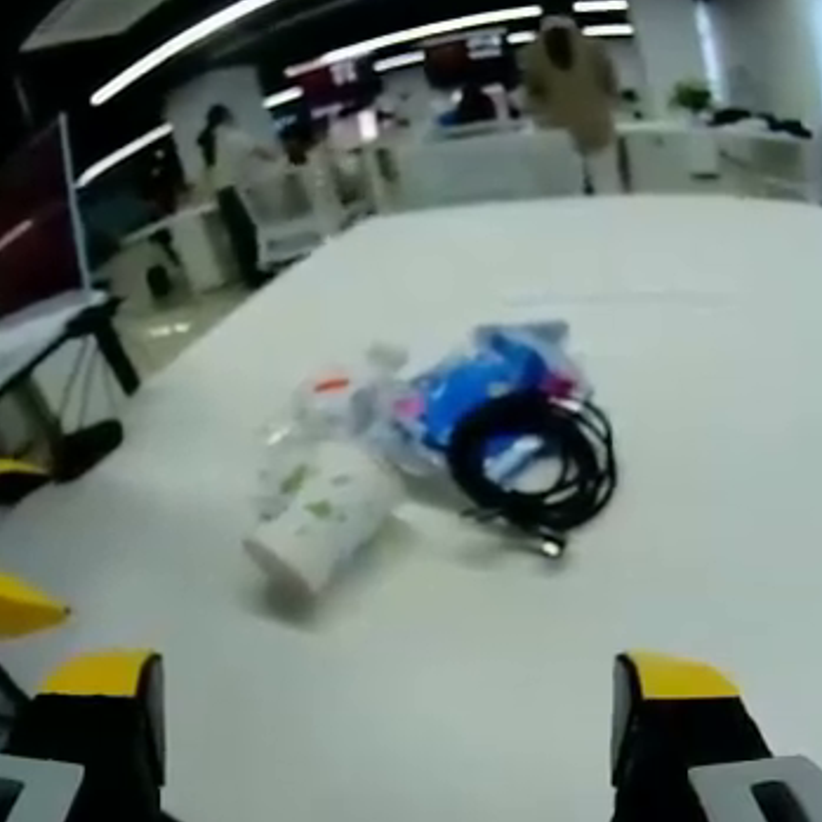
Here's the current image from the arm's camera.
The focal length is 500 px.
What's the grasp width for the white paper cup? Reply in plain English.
About 5.6 cm.

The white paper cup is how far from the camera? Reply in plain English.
It's about 27.5 cm away.

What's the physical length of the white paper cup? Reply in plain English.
I'd put the white paper cup at 9.1 cm.

